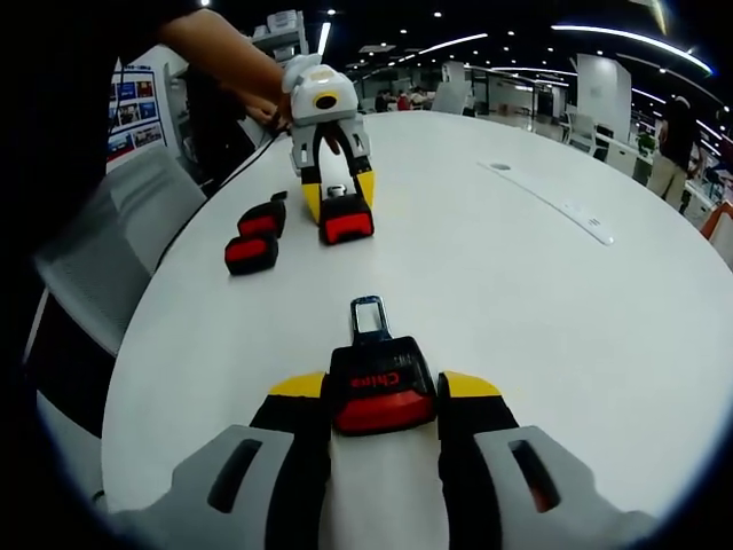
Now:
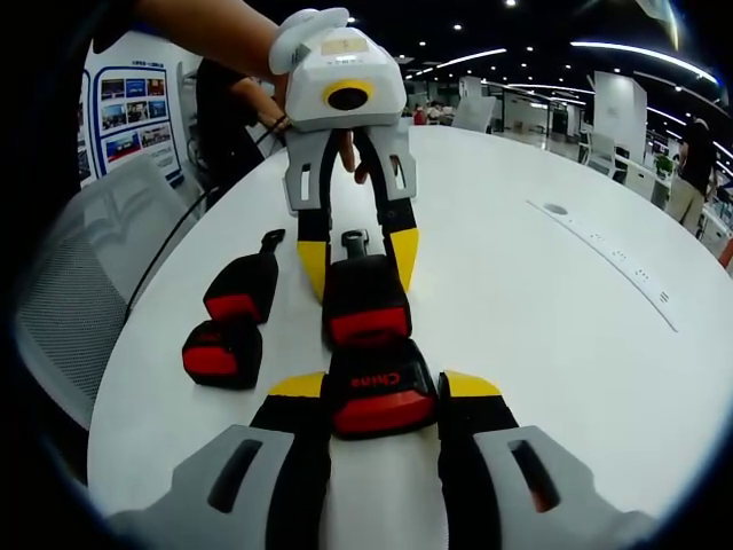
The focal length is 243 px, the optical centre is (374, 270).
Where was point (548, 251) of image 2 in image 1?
[482, 192]
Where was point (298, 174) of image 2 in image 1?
[299, 149]
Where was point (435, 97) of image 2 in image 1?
[419, 83]
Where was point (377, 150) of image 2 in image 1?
[344, 132]
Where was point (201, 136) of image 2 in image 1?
[194, 133]
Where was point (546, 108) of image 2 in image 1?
[531, 90]
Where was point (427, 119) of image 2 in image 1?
[411, 105]
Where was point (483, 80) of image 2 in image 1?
[466, 65]
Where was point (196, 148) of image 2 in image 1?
[190, 143]
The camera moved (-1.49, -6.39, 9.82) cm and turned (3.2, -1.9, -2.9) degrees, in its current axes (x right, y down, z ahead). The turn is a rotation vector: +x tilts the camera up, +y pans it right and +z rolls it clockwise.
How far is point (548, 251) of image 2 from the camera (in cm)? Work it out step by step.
In image 1: (482, 192)
Lens distortion: too large to triangulate
Estimated depth ~ 20.5 cm
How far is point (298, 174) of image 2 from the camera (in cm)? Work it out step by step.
In image 1: (299, 149)
Lens distortion: too large to triangulate
Estimated depth ~ 15.8 cm
